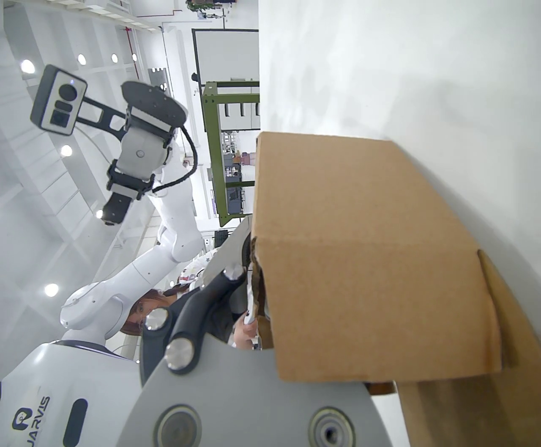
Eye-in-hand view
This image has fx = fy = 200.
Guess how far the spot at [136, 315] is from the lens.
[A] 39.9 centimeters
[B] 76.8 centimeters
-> [B] 76.8 centimeters
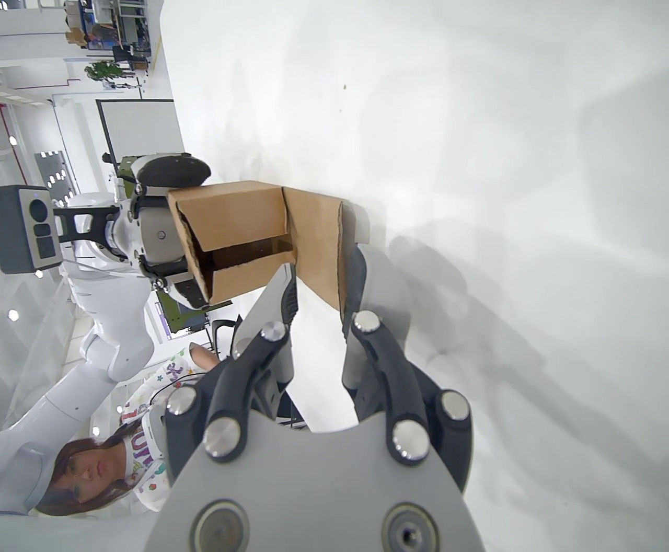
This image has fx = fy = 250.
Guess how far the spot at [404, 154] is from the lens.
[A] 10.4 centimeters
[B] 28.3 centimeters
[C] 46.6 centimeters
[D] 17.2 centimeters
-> [A] 10.4 centimeters
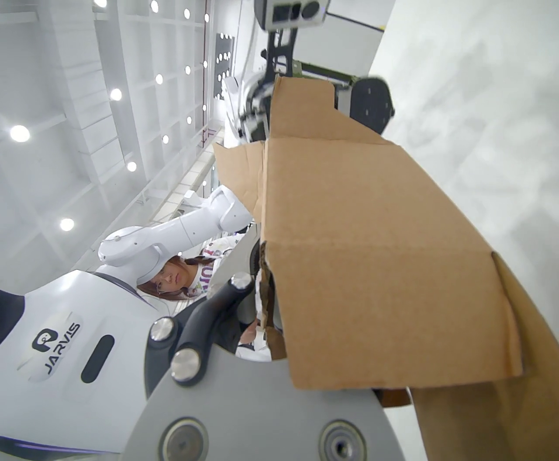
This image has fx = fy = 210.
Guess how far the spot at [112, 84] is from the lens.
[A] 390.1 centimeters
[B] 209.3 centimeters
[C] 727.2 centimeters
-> [A] 390.1 centimeters
